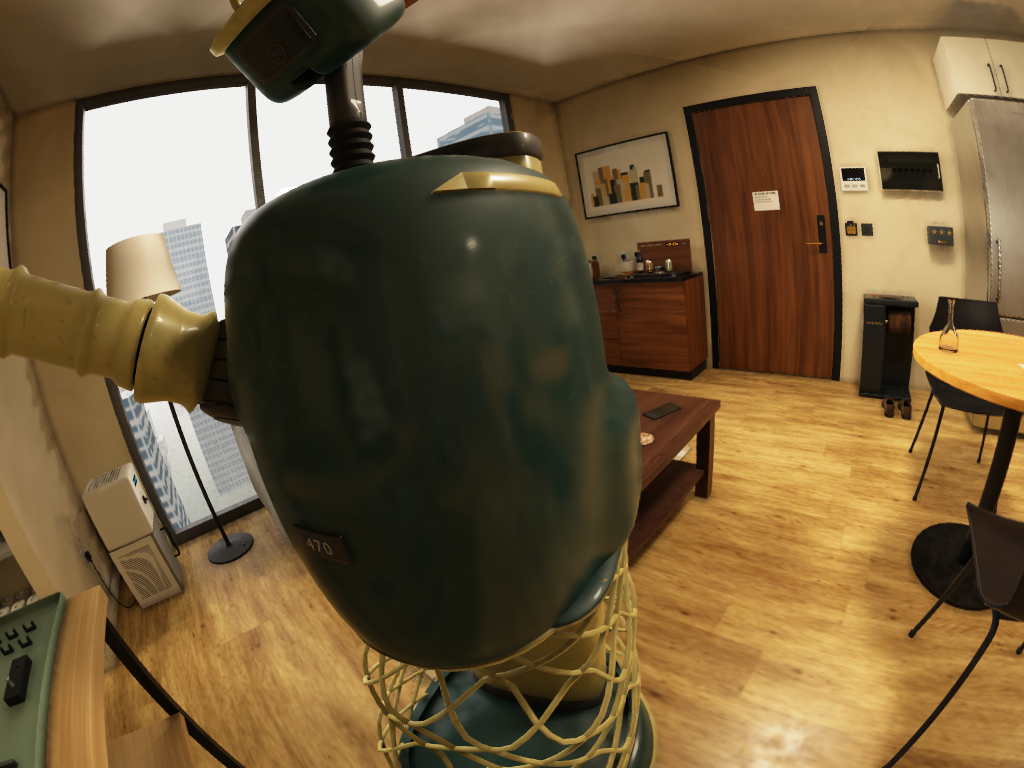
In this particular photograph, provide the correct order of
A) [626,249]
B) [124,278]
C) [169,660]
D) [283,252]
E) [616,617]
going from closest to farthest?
1. [283,252]
2. [616,617]
3. [169,660]
4. [124,278]
5. [626,249]

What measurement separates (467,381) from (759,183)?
3.235 meters

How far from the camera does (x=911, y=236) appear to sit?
1.847 m

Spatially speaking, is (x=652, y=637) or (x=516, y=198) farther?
(x=652, y=637)

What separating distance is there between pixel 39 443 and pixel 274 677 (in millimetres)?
1499

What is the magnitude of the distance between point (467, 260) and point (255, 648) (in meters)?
1.607

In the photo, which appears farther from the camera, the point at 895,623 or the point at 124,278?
the point at 124,278

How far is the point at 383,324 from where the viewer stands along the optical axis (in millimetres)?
261

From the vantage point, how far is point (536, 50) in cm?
232.0

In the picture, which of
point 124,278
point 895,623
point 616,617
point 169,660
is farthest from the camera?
point 124,278

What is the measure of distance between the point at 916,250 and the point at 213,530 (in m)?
4.692

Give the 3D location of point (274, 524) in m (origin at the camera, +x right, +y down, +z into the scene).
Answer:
(-1.267, 0.749, 1.972)

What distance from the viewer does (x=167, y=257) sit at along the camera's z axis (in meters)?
1.399

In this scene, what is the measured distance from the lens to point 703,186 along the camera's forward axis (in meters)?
2.836

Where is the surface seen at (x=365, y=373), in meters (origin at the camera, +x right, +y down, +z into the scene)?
(-0.094, -0.007, 0.264)

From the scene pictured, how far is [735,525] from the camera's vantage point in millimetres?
1466

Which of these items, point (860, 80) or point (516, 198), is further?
point (860, 80)

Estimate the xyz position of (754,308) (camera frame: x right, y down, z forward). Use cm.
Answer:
(184.8, -57.5, 289.1)

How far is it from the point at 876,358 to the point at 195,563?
4153 mm

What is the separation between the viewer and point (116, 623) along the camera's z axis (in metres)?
1.134

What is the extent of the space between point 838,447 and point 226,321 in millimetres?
2454

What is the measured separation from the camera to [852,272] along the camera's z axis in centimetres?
225.3

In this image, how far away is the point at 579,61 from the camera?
2551 millimetres
